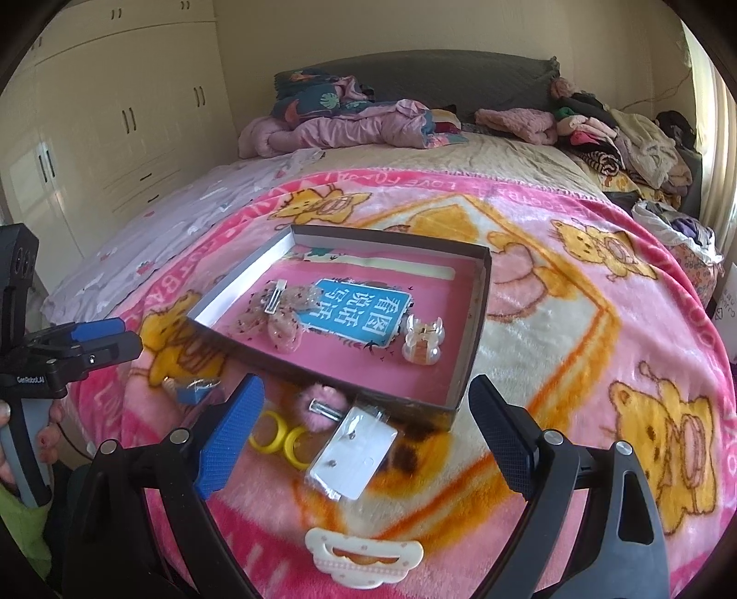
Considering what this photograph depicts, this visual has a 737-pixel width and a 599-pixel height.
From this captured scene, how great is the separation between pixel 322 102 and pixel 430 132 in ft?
1.917

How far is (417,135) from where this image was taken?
1.020 m

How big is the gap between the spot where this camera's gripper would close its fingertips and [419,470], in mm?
110

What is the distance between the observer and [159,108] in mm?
1442

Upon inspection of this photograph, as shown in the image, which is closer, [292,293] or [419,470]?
[419,470]

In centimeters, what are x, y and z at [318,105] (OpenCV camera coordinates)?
(-24.3, -101.1, 118.1)

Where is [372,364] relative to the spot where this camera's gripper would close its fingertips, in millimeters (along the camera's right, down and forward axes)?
(5, 20, 128)

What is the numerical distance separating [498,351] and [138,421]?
39.0 centimetres

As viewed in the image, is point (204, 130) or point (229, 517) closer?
point (229, 517)

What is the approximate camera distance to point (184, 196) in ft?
3.324

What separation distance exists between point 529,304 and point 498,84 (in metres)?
1.860

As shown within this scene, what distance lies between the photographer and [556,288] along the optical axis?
305mm

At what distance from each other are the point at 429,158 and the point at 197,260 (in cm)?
83.3

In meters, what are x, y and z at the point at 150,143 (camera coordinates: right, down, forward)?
(-1.748, -1.294, 1.512)

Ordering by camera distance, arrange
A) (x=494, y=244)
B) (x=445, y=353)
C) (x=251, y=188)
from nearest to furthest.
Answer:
(x=445, y=353) → (x=494, y=244) → (x=251, y=188)

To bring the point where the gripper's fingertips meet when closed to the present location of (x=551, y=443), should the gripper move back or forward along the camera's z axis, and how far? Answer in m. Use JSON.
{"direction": "back", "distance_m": 0.067}

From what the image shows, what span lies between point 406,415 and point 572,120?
1.649 meters

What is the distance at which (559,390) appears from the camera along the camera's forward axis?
0.200 metres

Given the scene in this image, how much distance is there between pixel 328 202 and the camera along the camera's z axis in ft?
1.926

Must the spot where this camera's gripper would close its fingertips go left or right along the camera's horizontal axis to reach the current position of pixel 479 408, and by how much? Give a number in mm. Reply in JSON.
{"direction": "right", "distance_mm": 43}

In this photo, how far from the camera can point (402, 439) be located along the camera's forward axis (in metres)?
0.202

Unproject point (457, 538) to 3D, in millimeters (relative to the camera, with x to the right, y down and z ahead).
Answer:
(63, 161, 136)

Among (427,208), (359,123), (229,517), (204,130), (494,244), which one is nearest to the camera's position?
(229,517)

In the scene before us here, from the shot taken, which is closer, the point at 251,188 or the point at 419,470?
the point at 419,470

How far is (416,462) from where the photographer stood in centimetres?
18.7

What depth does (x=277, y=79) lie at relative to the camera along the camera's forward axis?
1.708m

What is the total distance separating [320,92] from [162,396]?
5.020 ft
